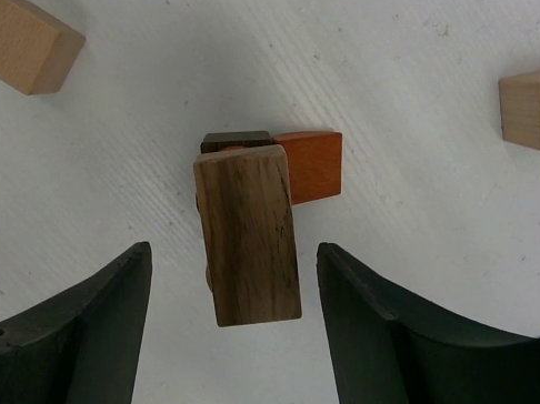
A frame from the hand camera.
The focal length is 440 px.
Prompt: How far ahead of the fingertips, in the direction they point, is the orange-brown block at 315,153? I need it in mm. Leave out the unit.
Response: 53

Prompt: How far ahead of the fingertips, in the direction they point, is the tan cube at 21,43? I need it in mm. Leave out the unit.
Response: 70

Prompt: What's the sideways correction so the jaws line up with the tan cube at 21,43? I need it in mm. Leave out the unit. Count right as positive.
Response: -85

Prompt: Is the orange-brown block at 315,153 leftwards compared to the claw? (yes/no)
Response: no

